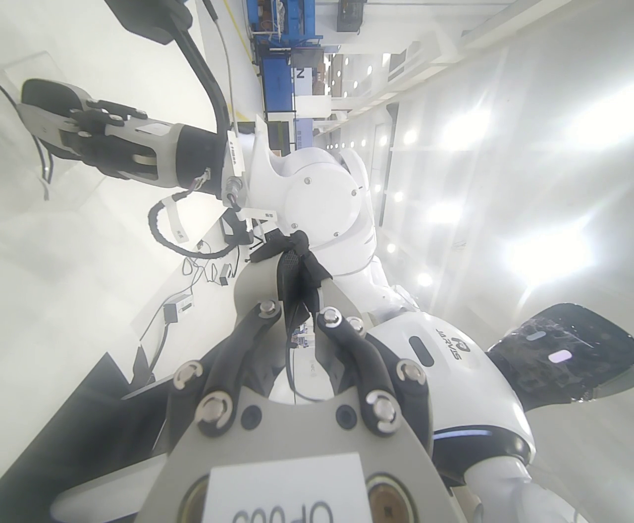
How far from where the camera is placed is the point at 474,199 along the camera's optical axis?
141.77 inches

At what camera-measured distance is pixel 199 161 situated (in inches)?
7.44

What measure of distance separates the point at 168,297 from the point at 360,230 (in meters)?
1.706

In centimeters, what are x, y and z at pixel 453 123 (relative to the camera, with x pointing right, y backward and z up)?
(270.0, -402.1, 248.0)

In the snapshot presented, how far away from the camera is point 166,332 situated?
1491 millimetres

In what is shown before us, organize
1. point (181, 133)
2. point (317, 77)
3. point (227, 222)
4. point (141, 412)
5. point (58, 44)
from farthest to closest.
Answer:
point (317, 77) → point (227, 222) → point (141, 412) → point (58, 44) → point (181, 133)

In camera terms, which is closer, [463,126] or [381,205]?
[463,126]

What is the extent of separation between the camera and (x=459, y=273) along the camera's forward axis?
3770mm

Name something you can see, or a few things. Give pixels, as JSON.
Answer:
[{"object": "black strand", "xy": [289, 346]}]

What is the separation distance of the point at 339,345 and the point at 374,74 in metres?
7.342

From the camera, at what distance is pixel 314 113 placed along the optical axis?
5.553 meters

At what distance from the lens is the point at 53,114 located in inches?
6.53

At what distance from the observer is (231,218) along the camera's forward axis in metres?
2.643

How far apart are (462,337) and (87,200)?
0.658 meters

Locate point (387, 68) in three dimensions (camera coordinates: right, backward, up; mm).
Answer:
(1916, -5162, 4469)

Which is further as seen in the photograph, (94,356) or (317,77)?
(317,77)

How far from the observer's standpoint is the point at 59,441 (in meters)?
0.474

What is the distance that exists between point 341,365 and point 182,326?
1936 mm
